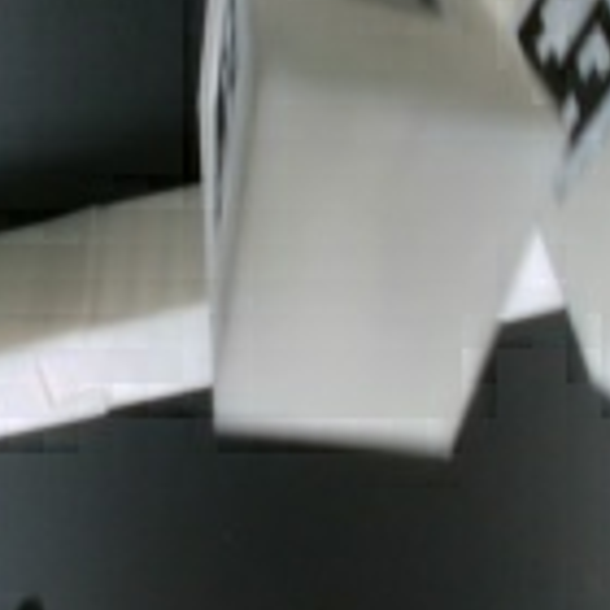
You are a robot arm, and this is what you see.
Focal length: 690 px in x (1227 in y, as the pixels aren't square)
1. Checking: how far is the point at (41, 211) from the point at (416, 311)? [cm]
16 cm
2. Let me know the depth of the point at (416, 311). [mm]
88 mm
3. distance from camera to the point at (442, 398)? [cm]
10 cm
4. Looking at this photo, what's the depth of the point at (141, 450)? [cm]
27 cm
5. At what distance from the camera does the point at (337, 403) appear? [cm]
9 cm
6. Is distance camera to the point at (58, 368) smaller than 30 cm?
Yes
